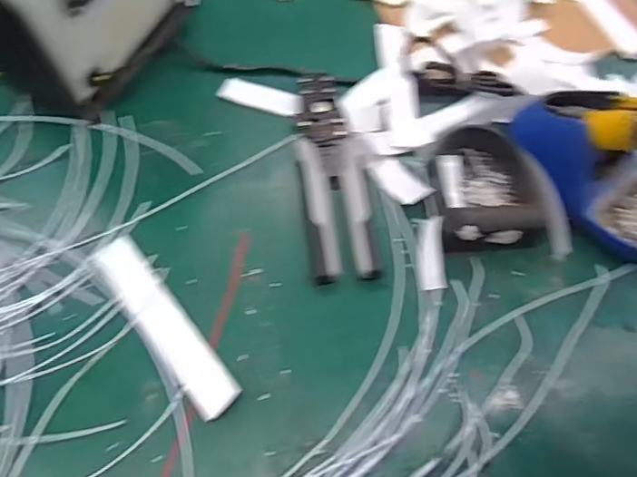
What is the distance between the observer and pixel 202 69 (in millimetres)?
476

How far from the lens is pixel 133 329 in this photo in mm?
361

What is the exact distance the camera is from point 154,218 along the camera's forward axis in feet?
1.29

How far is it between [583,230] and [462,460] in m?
0.20

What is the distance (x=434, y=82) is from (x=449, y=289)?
20.1 centimetres

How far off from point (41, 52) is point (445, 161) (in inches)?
12.58

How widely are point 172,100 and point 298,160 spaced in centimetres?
13.1

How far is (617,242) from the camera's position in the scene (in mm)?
399

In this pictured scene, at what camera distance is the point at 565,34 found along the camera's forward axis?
53.9cm

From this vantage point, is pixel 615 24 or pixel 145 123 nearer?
pixel 145 123

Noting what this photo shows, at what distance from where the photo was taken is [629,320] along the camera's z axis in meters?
0.38

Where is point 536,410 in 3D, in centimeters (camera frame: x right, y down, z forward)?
(14.5, 11.5, 34.7)

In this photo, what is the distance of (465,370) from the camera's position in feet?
1.18

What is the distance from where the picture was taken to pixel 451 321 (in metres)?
0.38

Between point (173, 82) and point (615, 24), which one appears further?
point (615, 24)

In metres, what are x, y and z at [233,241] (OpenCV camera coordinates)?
(-0.064, 0.002, 0.394)

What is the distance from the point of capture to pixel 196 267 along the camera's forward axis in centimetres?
38.1

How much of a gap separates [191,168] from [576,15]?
41.7 centimetres

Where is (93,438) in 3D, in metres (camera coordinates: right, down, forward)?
(-0.142, 0.126, 0.328)

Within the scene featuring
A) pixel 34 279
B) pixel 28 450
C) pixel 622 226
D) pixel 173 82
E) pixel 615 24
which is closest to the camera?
pixel 28 450

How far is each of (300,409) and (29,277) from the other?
0.21 meters

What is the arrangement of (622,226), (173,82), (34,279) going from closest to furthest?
(34,279), (622,226), (173,82)

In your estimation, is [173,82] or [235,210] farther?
[173,82]
